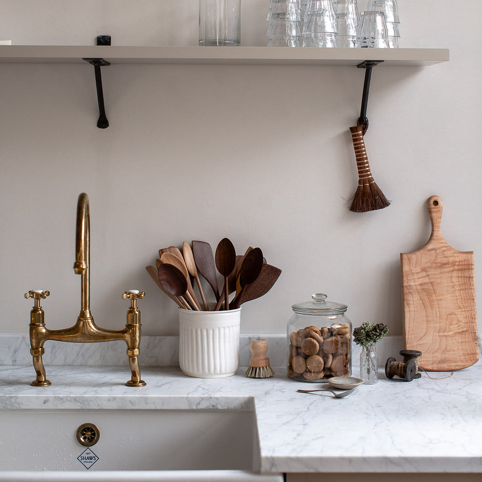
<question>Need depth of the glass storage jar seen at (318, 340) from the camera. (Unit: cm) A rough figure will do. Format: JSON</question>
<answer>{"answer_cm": 161}</answer>
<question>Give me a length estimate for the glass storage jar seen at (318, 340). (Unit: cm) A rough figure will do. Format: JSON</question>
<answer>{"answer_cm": 18}</answer>
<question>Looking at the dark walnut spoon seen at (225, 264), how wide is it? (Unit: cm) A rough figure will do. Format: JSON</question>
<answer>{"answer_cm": 4}</answer>
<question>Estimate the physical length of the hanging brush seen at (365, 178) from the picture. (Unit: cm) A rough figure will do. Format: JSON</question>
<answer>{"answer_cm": 18}</answer>
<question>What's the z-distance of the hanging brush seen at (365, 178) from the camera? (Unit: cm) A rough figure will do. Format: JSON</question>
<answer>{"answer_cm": 172}</answer>
